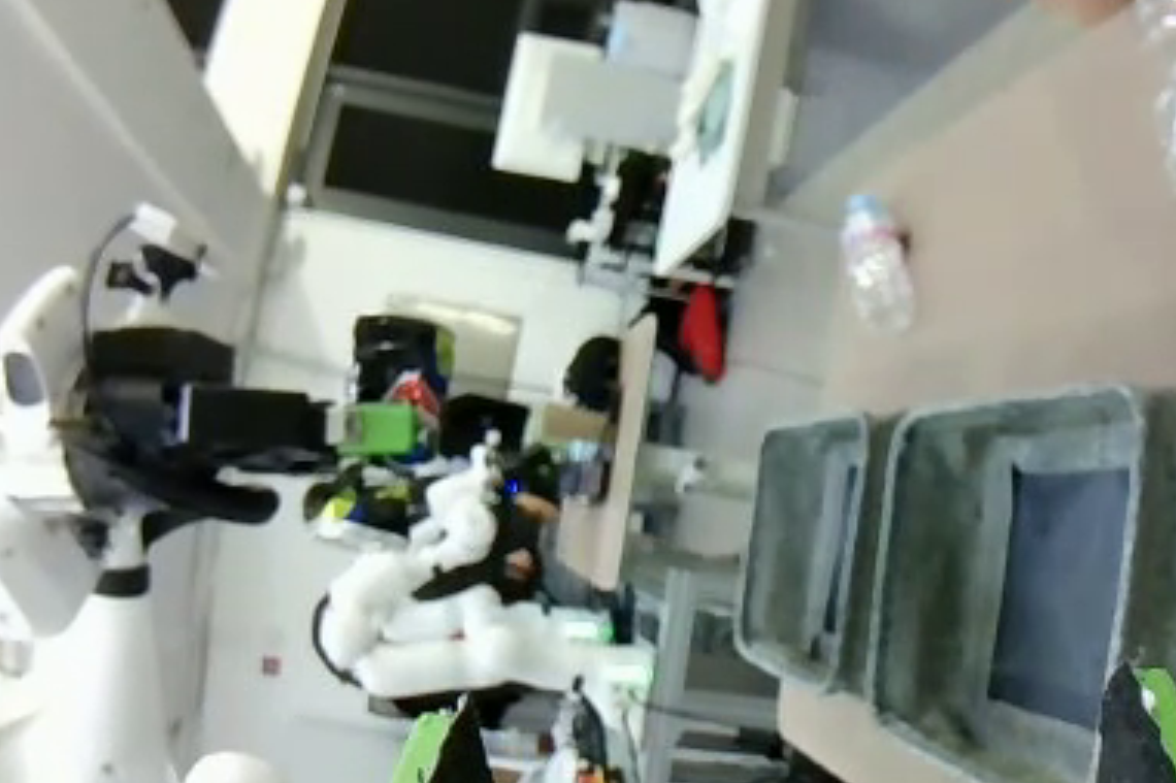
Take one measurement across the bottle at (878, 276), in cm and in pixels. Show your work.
True size ~ 13.3 cm
Endpoints: (862, 195), (889, 331)
Apparent size = sqrt((889 - 862)**2 + (331 - 195)**2) = 139 px
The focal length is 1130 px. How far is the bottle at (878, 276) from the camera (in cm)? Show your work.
Distance = focal length * true size / apparent size = 1130 * 13.3 / 139 = 108.1 cm
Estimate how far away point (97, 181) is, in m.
3.255
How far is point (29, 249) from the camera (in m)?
2.823
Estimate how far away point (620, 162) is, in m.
4.659
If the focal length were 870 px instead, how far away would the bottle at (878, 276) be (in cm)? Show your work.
Distance = focal length * true size / apparent size = 870 * 13.3 / 139 = 83.2 cm
